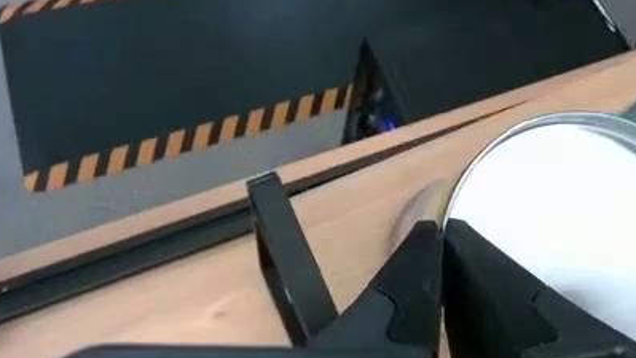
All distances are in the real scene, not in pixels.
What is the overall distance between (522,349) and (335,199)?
0.16 m

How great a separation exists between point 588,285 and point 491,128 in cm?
12.8

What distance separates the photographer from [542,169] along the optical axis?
0.12m

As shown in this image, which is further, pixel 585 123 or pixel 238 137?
pixel 238 137

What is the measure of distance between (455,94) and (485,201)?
0.71m

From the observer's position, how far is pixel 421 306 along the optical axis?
6.8cm

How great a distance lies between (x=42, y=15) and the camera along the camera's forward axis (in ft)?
4.43

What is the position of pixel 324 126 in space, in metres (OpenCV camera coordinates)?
(0.020, -0.133, 1.300)

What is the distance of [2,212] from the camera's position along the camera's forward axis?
1.20 meters

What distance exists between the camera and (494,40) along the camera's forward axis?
82.8 cm

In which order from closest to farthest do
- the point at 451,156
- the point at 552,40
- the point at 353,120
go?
the point at 451,156 < the point at 552,40 < the point at 353,120

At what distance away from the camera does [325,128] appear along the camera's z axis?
129.9cm

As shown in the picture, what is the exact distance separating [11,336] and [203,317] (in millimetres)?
106

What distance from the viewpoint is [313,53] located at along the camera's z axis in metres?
1.35

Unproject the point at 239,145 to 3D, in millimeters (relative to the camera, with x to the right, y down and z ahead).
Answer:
(-181, -82, 1271)

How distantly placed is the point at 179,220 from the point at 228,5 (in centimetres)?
116.2

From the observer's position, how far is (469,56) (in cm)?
81.6

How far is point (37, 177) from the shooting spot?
1.23m

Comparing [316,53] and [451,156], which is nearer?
[451,156]

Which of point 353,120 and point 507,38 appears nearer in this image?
point 507,38

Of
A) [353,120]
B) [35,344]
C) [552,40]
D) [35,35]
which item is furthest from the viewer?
[35,35]

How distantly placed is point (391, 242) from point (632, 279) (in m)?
0.11

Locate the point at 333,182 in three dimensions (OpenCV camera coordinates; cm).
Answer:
(0.7, 0.1, 21.5)
